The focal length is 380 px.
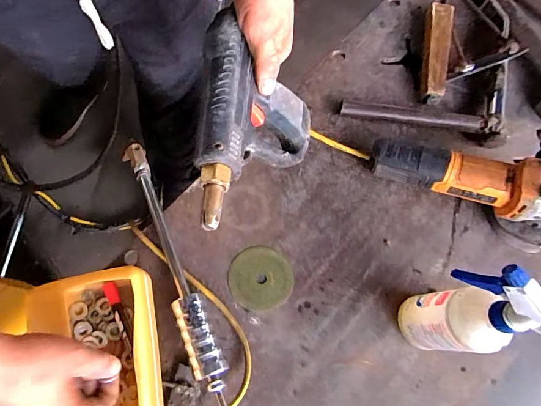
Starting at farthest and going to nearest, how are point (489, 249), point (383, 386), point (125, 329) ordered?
point (489, 249) → point (383, 386) → point (125, 329)

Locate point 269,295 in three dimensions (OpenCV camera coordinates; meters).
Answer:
(-0.002, 0.131, 0.533)

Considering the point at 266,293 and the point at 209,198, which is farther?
the point at 266,293

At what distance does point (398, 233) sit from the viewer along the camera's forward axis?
0.603 meters

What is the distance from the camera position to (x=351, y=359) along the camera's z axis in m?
0.519

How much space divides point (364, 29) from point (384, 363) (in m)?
0.576

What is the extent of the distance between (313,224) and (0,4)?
1.785ft

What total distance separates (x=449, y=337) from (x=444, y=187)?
227 millimetres

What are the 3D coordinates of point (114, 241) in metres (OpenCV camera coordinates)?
(-0.474, 0.117, 1.097)

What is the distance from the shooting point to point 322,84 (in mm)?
666

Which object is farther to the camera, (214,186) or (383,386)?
(383,386)

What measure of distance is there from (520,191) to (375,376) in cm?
31.4

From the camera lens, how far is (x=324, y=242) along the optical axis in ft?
1.892

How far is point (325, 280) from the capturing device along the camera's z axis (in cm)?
55.6

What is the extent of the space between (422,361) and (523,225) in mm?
250

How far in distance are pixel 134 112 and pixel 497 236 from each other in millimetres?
1020

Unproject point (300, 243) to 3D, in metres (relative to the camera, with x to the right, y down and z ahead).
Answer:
(0.042, 0.061, 0.572)

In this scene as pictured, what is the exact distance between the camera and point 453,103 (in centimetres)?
71.2

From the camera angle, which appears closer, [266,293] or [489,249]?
[266,293]

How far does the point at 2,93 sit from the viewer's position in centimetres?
117.2

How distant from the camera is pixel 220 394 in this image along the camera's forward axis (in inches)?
17.60

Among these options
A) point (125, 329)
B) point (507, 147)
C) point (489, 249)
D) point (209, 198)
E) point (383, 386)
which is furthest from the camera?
point (507, 147)

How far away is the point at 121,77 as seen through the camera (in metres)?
1.179
